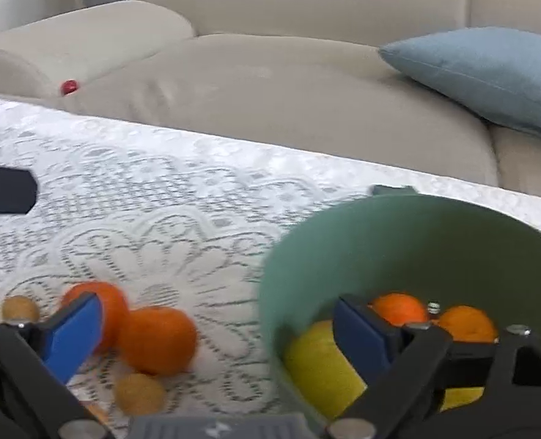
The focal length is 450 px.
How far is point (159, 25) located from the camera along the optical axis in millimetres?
1097

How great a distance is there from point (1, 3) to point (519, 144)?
257.7 cm

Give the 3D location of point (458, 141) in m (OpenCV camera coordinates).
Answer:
(0.266, -0.105, 0.599)

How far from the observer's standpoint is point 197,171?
479 mm

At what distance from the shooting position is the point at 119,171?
47.3cm

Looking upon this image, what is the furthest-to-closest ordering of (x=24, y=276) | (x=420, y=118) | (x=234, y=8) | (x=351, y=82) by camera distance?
1. (x=234, y=8)
2. (x=351, y=82)
3. (x=420, y=118)
4. (x=24, y=276)

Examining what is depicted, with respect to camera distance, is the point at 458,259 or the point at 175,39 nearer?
the point at 458,259

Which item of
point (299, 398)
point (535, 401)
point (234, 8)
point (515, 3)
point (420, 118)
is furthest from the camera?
point (234, 8)

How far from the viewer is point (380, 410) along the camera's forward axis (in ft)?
0.213

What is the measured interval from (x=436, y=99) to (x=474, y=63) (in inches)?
3.51

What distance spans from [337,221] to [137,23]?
0.986 m

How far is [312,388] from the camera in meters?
0.203

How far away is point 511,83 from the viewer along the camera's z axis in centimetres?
59.2

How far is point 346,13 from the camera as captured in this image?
109.8 centimetres

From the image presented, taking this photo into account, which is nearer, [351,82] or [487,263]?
[487,263]

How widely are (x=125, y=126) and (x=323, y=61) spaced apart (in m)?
0.420

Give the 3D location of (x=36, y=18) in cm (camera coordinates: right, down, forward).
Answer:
(-141.1, -123.1, 235.3)

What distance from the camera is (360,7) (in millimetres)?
1086

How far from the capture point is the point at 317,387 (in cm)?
20.2

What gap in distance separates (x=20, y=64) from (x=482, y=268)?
2.763ft

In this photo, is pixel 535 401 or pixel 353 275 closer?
pixel 535 401

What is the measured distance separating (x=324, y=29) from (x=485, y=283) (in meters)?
0.999

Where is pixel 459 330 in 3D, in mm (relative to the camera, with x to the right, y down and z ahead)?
(111, 65, 246)
